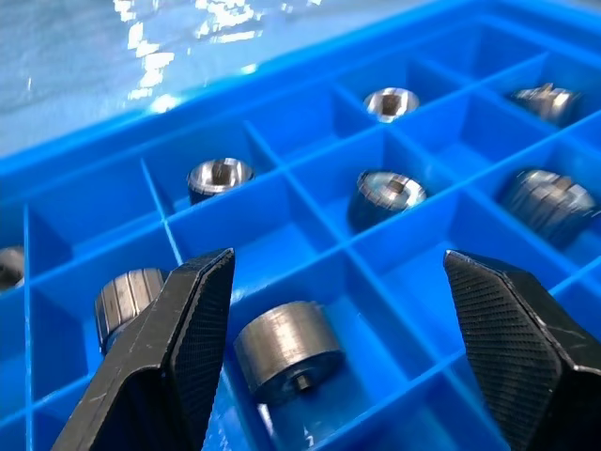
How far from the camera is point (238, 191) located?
153 millimetres

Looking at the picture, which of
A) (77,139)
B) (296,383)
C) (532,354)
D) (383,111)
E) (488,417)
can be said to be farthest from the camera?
(383,111)

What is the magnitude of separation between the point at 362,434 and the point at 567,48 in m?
0.212

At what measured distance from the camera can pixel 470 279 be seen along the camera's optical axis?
0.089m

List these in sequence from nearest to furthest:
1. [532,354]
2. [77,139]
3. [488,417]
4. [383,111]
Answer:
[532,354], [488,417], [77,139], [383,111]

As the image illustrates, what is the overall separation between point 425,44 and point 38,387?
0.242 m

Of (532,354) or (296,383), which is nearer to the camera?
(532,354)

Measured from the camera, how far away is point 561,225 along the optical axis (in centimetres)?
14.3

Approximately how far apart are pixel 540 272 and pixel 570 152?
2.46 inches

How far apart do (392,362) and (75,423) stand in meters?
0.107

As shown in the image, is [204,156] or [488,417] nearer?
[488,417]

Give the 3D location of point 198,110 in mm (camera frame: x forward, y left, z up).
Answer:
(173, 46, 56)

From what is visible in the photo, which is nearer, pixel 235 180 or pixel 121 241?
pixel 121 241

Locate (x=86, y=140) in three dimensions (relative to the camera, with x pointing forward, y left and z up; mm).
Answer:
(158, 91, 39)

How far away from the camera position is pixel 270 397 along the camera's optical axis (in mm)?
122

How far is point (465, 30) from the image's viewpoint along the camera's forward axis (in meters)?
0.217

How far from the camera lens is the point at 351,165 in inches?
6.87

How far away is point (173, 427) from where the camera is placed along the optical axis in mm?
63

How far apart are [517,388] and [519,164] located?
0.389 ft

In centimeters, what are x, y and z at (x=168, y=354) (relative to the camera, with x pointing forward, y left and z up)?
(6.1, 2.1, -2.1)

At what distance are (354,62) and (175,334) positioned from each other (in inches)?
7.14

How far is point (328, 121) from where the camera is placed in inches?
8.15

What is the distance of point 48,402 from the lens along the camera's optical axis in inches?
4.21
